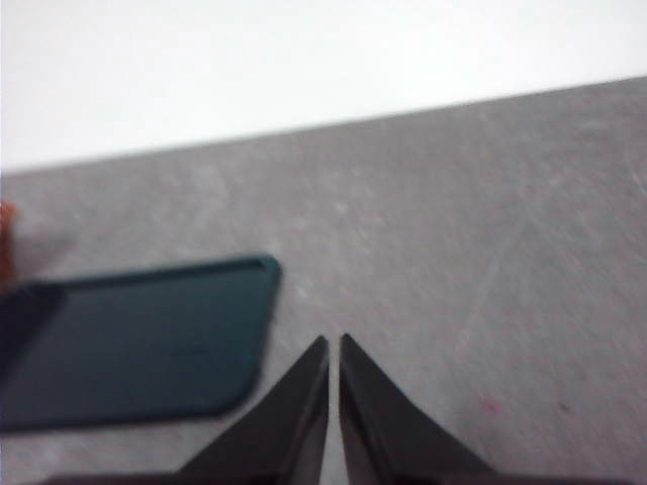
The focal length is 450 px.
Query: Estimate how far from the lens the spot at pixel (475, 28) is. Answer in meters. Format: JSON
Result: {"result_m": 0.626}
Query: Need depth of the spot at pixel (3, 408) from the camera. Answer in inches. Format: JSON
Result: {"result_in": 12.0}
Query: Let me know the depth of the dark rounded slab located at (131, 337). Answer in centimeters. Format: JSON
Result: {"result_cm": 34.7}
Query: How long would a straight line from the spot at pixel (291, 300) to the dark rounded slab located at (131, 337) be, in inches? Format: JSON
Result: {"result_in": 4.8}
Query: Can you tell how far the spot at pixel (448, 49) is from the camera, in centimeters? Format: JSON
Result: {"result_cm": 64.2}
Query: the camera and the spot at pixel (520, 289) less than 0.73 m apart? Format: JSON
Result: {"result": true}
